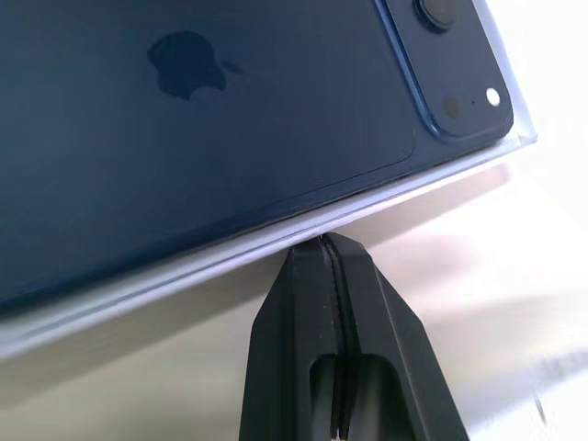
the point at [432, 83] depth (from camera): 0.107 m
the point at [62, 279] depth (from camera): 0.065 m
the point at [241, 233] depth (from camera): 0.078 m
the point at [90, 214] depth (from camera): 0.068 m
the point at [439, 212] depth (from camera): 0.124 m
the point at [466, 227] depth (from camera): 0.129 m
